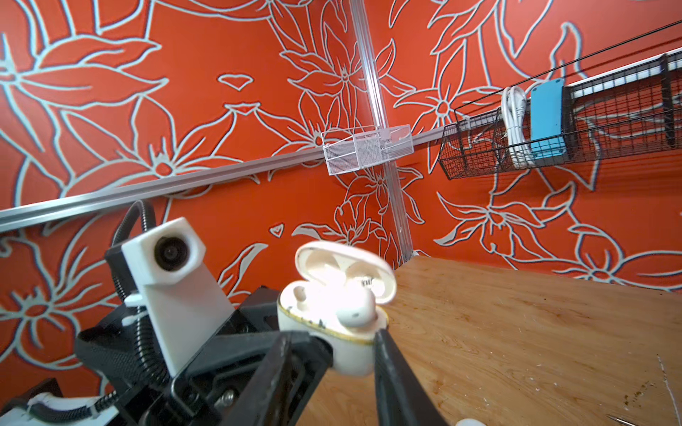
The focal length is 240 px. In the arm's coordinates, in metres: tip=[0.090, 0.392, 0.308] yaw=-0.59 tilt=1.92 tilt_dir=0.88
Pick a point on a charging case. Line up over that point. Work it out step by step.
Charging case: at (314, 306)
Where the gripper would land: below the picture
Gap right in the picture ~ -0.006 m
Gap up in the picture ~ 0.018 m
Picture right, in the arm's axes = (cos(yaw), sin(yaw)) = (cos(-0.59), sin(-0.59)) = (0.831, -0.556)
Picture up, in the arm's axes = (-sin(yaw), cos(yaw)) = (0.556, 0.831)
Move = gap right * picture right + gap up * picture up = -0.006 * (0.831, -0.556) + 0.018 * (0.556, 0.831) = (0.005, 0.018) m
New position = tip + move = (0.090, 0.392) + (0.005, 0.018) = (0.095, 0.410) m
Length of the move = sqrt(0.005**2 + 0.018**2) = 0.019 m
Lined up to begin with (within 0.02 m)? 0.019 < 0.02, so yes
